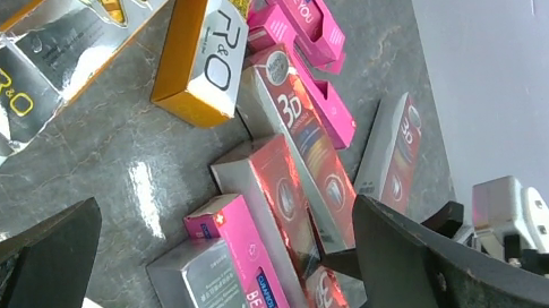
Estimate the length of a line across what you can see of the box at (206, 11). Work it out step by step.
True span ≈ 5.6 cm
Endpoints: (176, 4), (245, 21)
Span in the image = √((245 - 176)² + (21 - 4)²) = 71 px
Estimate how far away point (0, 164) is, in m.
0.235
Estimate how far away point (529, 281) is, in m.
0.077
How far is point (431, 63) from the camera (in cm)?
79.3
